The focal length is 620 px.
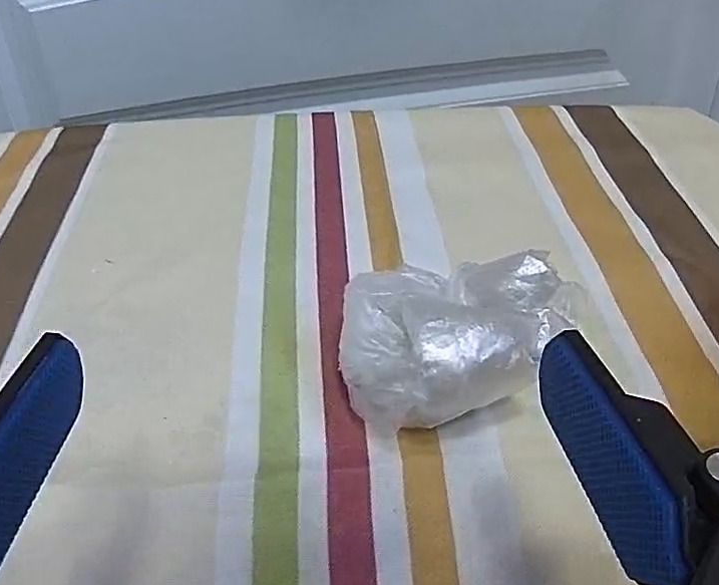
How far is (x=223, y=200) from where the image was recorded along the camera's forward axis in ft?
0.89

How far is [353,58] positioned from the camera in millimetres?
553

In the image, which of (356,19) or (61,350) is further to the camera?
(356,19)

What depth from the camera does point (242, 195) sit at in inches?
10.75

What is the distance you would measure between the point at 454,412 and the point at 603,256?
0.10 metres

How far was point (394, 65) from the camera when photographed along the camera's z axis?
0.57m

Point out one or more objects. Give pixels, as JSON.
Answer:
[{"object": "crumpled clear plastic bag", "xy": [442, 345]}]

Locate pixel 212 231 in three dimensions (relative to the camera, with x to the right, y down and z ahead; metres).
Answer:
(-0.062, -0.025, 0.255)

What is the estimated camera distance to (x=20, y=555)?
15.0 cm

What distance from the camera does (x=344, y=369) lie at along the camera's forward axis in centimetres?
18.5

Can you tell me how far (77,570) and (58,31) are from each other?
1.591ft

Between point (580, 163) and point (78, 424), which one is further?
point (580, 163)

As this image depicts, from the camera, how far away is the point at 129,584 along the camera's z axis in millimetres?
148

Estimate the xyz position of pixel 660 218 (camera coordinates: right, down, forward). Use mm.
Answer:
(135, -28, 253)

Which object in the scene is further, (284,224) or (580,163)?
(580,163)

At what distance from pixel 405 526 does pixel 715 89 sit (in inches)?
26.41

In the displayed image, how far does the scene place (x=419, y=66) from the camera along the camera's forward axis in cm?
57.8

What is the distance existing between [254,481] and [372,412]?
4.0 cm
